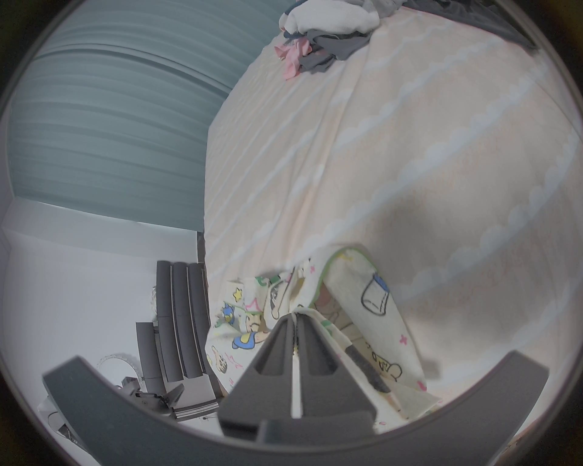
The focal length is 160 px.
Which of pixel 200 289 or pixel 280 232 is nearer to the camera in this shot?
pixel 280 232

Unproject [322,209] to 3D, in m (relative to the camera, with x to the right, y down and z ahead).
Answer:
(0.033, -0.025, 0.166)

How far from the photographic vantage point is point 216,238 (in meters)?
0.396

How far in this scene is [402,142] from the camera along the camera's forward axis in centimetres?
11.1

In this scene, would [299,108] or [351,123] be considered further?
[299,108]

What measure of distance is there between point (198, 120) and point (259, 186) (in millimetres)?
1273

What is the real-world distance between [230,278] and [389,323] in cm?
28.5

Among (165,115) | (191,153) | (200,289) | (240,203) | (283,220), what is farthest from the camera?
(200,289)

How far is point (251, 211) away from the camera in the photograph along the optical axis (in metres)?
0.274

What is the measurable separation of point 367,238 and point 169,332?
1.749 m

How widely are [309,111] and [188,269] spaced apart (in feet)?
6.301

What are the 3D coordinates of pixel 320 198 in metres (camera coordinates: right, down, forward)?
(0.032, -0.038, 0.169)

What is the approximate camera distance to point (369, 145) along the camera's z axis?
13.3cm

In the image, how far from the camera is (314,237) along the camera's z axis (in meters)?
0.169

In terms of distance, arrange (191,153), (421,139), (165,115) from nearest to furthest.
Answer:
(421,139) → (165,115) → (191,153)

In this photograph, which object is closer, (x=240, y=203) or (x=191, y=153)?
(x=240, y=203)

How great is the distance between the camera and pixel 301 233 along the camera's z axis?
0.182m

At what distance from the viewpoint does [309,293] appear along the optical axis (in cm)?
12.1

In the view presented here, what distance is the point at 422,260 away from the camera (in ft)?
0.311

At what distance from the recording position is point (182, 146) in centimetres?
107.8

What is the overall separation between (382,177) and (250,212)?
0.717ft

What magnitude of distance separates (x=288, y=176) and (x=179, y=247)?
77.44 inches

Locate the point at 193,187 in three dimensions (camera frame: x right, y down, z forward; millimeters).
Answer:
(-1033, -481, 1473)
